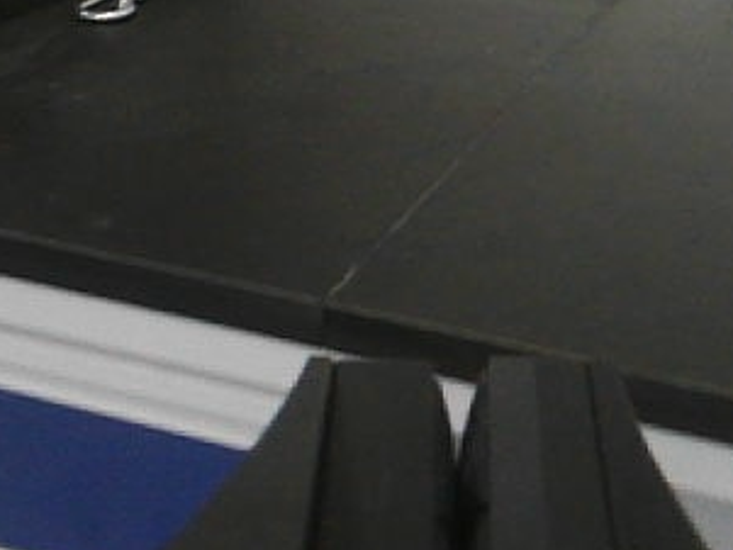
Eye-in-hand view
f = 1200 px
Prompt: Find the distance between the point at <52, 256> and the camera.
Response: 60.3 cm.

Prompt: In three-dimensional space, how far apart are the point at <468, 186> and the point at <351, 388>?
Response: 54.6 cm.

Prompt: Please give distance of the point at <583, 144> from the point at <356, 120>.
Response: 14.2 cm.

